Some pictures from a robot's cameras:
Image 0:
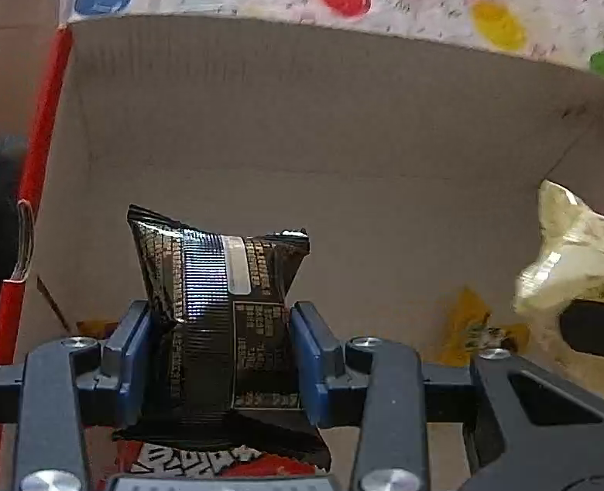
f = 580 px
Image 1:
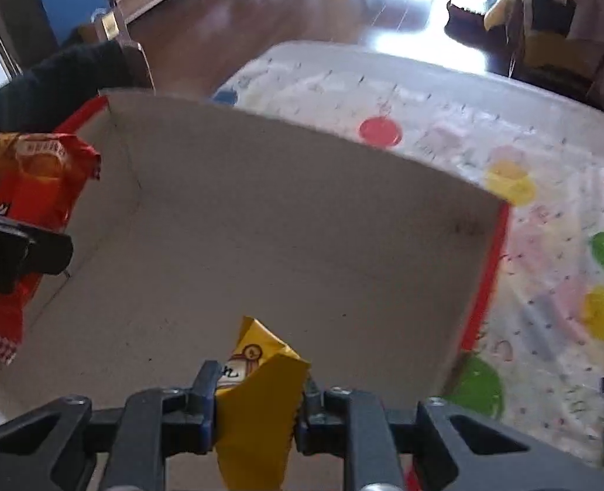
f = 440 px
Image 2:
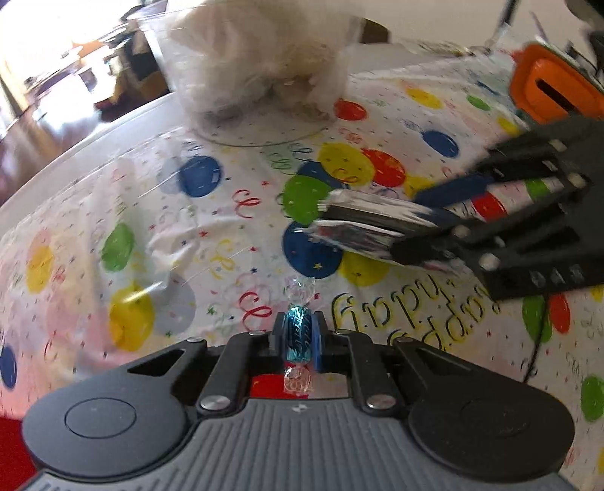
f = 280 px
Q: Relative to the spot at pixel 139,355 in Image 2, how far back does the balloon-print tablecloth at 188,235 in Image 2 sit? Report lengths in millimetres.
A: 46 mm.
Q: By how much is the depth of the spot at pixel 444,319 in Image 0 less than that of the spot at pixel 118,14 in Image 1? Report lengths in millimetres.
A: 1538 mm.
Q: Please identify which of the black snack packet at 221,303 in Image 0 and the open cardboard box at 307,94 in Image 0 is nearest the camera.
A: The black snack packet.
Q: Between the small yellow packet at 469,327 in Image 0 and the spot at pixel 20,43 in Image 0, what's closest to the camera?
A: The small yellow packet at 469,327 in Image 0.
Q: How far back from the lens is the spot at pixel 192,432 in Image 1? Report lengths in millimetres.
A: 90 mm.
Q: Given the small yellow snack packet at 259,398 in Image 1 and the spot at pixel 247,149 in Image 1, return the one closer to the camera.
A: The small yellow snack packet at 259,398 in Image 1.
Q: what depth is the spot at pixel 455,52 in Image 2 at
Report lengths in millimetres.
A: 422 mm.
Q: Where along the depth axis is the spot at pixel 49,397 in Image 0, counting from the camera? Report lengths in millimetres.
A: 81 mm.
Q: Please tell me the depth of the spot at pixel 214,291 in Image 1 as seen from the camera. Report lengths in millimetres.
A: 291 mm.
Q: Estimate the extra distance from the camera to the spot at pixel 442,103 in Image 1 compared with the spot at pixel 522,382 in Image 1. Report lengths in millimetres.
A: 180 mm.
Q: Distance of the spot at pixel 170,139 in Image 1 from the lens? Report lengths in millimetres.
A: 287 mm.
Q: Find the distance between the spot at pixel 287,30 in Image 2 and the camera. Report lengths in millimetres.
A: 157 mm.
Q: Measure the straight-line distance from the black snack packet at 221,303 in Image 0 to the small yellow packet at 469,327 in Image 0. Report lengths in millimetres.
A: 177 mm.
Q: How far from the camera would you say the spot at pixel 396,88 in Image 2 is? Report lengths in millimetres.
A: 317 mm.
